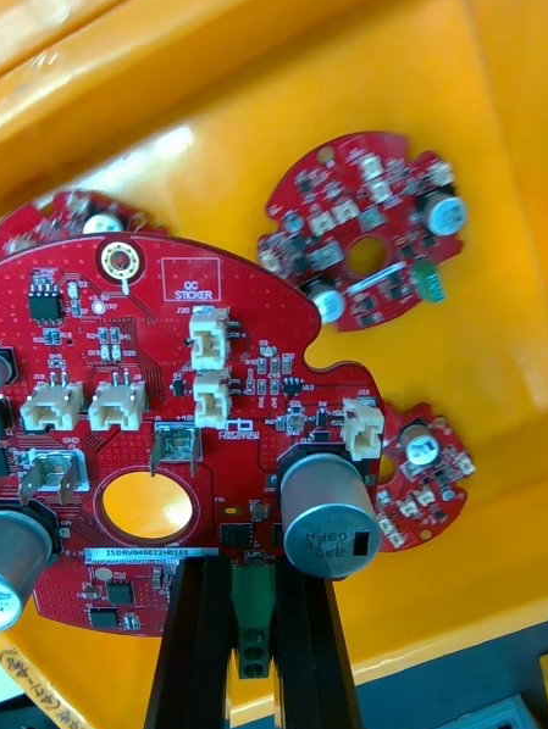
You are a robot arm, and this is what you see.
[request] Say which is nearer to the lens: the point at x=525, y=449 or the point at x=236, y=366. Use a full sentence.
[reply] Of the point at x=525, y=449 and the point at x=236, y=366, nearest the camera position is the point at x=236, y=366.
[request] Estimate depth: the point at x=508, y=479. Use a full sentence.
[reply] The distance from the camera to the point at x=508, y=479 is 28.6 centimeters.
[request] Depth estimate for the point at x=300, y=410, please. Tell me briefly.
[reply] The point at x=300, y=410 is at a depth of 9.3 centimeters.
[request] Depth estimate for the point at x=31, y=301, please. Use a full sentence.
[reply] From the viewpoint of this photo, the point at x=31, y=301 is 8.2 centimeters away.
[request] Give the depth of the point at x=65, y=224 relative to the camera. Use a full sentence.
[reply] The z-distance from the camera to the point at x=65, y=224 is 20.3 centimeters.
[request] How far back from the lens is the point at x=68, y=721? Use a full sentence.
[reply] In this image, the depth of the point at x=68, y=721 is roughly 25.5 centimeters.
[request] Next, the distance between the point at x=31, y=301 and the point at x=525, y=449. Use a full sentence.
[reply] A string stretched from the point at x=31, y=301 to the point at x=525, y=449 would measure 27.7 centimeters.
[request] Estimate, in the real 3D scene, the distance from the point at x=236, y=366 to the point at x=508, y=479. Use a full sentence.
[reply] From the point at x=236, y=366 to the point at x=508, y=479 it is 25.2 centimeters.
